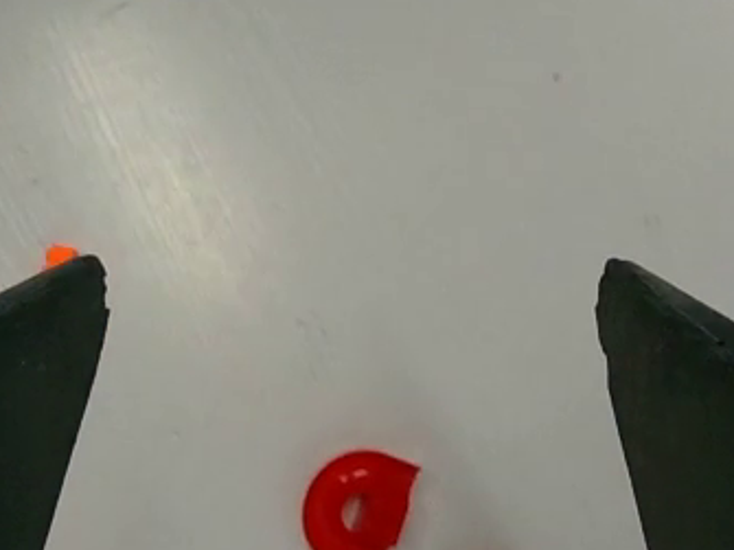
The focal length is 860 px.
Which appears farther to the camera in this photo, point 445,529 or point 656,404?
point 445,529

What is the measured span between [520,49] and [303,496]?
226 millimetres

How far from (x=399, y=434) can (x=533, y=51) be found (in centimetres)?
19.1

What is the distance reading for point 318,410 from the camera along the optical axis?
36.4cm

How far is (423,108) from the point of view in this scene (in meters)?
0.394

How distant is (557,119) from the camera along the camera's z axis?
1.327ft

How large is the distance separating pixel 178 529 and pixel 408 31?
23.8 centimetres

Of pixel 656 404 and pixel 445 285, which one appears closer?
pixel 656 404

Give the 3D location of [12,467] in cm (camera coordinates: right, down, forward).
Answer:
(-4.7, 2.5, 11.8)

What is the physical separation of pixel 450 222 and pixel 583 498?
0.429 feet

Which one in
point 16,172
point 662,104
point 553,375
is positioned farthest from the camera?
point 662,104

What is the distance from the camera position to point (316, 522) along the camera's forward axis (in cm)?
34.5

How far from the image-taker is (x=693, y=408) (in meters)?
0.106

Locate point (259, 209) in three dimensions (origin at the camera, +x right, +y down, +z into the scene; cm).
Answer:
(-4.6, -2.9, 37.3)

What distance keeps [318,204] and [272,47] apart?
0.077 metres

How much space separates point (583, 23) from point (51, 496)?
1.180ft

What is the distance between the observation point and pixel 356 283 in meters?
0.375

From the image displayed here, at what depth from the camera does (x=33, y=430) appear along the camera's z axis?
125mm

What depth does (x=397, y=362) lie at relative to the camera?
37.3 centimetres

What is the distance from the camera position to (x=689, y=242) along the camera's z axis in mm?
406

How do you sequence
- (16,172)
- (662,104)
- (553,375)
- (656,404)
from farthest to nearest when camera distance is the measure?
(662,104)
(553,375)
(16,172)
(656,404)

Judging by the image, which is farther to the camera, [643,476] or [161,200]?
[161,200]

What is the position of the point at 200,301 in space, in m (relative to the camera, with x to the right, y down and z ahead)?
(-0.069, 0.010, 0.362)
